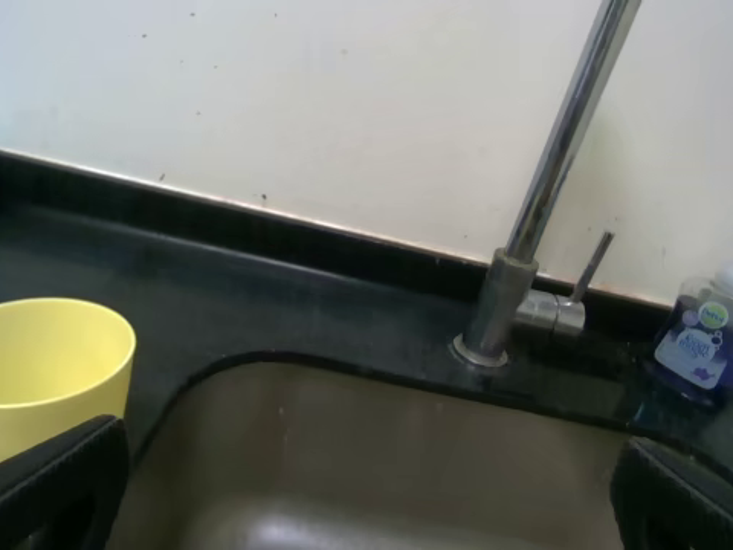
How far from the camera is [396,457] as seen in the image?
12.74 inches

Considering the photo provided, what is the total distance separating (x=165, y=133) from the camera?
0.48 meters

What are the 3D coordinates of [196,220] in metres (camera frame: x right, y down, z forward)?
(-0.164, -0.052, 0.485)

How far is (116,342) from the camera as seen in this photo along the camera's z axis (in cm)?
25.1

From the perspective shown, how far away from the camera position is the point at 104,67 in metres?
0.46

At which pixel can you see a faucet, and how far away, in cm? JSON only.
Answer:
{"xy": [541, 199], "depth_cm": 38.6}

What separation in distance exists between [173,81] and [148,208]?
120mm

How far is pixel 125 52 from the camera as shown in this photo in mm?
453

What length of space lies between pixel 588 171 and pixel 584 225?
0.06 meters

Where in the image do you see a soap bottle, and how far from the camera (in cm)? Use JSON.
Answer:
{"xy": [712, 336], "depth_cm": 44.6}

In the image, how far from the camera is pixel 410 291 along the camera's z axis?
0.50m

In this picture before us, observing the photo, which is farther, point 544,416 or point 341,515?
point 544,416

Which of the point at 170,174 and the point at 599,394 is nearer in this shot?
the point at 599,394

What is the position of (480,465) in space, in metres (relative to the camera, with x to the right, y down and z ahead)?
(0.076, 0.127, 0.330)

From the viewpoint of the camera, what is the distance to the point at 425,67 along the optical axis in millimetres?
448

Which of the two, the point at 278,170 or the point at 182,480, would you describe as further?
the point at 278,170

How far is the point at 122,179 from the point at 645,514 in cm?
51.1

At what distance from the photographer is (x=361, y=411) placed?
1.100 feet

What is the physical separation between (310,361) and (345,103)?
24.6 cm
